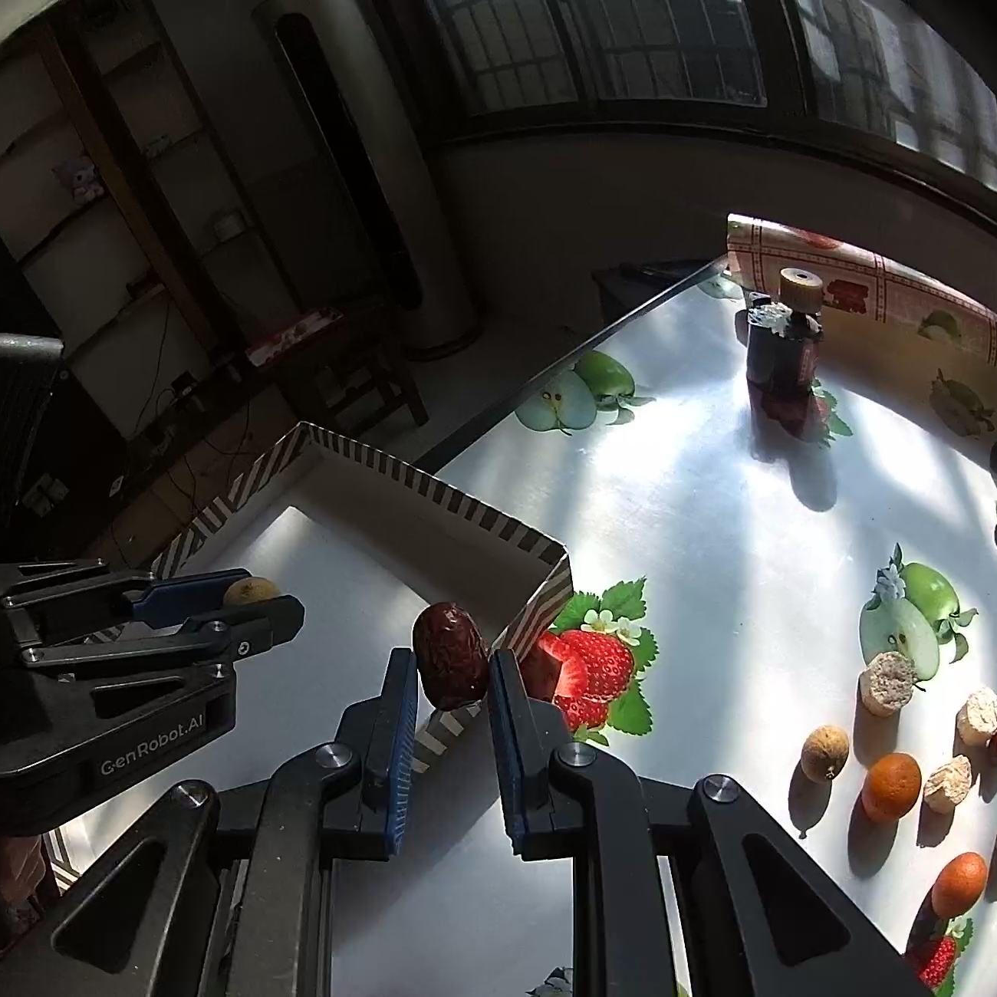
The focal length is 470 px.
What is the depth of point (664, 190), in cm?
94.7
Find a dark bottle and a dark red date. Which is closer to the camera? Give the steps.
Dark bottle: at (784, 350), depth ≈ 24.1 cm
Dark red date: at (451, 664), depth ≈ 12.1 cm
Compare the depths: 12.1 < 24.1
Answer: dark red date
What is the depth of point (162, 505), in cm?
145.0
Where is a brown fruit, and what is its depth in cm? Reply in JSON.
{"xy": [251, 589], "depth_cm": 18.5}
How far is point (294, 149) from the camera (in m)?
1.197
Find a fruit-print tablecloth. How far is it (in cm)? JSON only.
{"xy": [708, 522], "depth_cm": 23.5}
